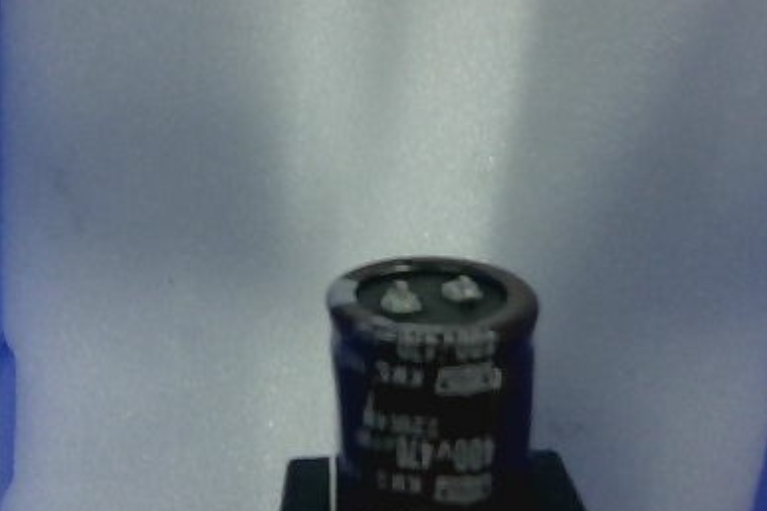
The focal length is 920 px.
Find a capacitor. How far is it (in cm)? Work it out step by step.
Location: (431, 331)
Endpoints: (339, 452), (526, 452)
Size in pixels = 526 − 339 = 187 px
Real size ≈ 2.6 cm
Depth = focal length × real size / size in pixels = 920 × 2.6 / 187 = 12.8 cm
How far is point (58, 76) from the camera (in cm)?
19.9
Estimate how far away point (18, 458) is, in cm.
22.3
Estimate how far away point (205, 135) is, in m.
0.204
